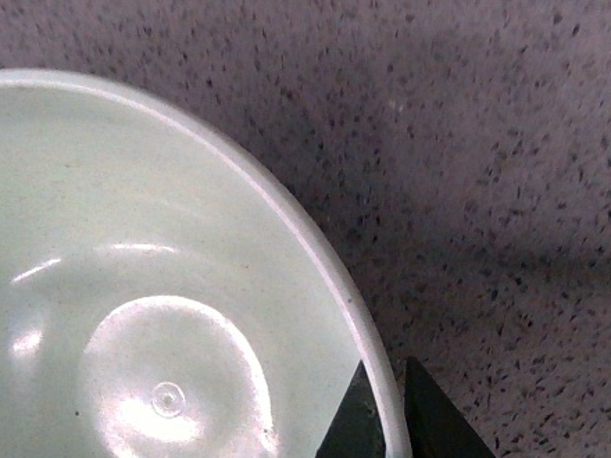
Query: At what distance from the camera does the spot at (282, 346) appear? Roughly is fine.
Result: about 13 cm
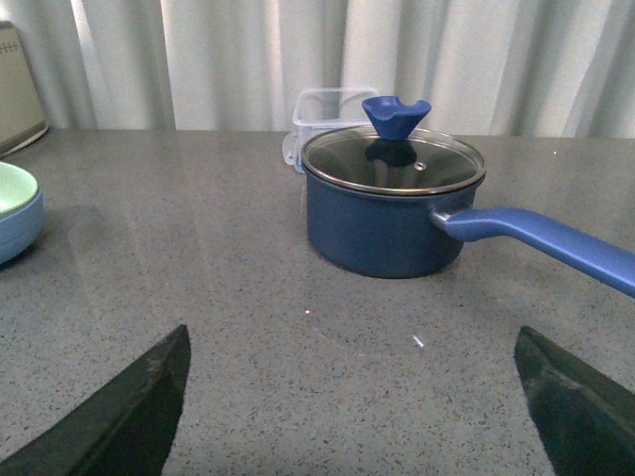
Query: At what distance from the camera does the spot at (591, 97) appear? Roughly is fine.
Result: about 75 cm
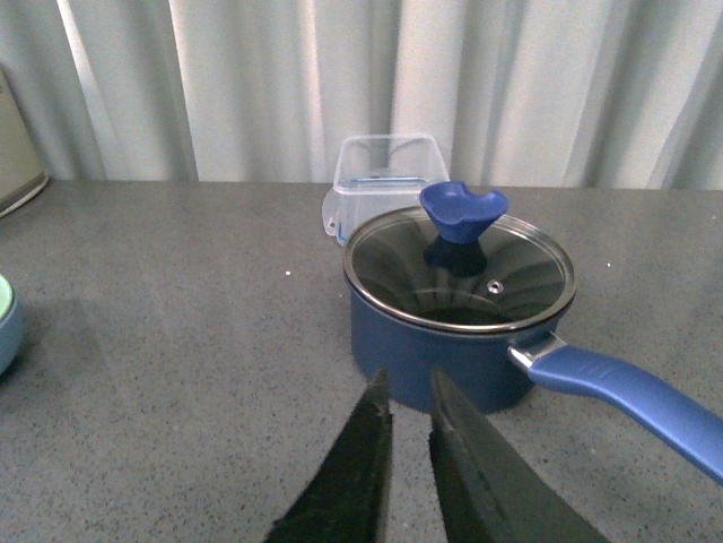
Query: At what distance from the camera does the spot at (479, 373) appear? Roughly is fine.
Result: about 30 cm
